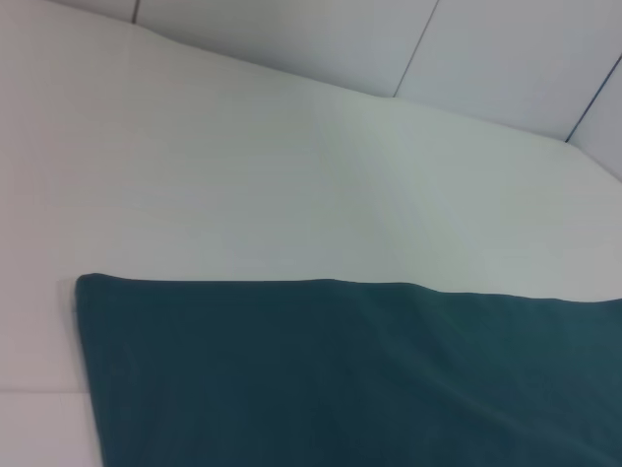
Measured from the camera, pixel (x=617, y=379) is 48.5 cm away.
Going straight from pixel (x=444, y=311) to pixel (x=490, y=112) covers 60.8 cm.
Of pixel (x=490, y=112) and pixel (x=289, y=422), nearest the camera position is pixel (x=289, y=422).
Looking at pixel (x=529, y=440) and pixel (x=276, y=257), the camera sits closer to pixel (x=529, y=440).
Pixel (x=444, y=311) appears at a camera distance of 47.3 cm.
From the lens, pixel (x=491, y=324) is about 48.3 cm away.
